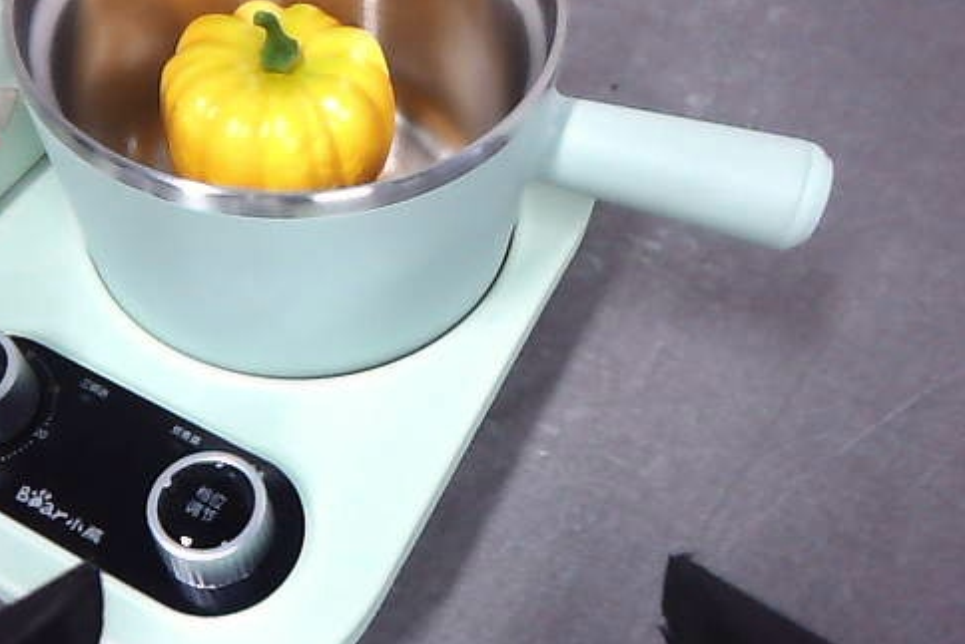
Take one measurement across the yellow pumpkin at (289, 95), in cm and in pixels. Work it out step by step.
Physical size ~ 7.6 cm
Endpoints: (160, 95), (393, 95)
Size in the image = 393 - 160 = 233 px
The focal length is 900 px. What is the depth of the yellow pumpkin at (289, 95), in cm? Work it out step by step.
Distance = focal length * physical size / size in the image = 900 * 7.6 / 233 = 29.4 cm
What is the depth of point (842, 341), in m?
0.371
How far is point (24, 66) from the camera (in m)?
0.236
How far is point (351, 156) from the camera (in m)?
0.291
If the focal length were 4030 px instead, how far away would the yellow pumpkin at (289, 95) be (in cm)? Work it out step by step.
Distance = focal length * physical size / size in the image = 4030 * 7.6 / 233 = 131.5 cm
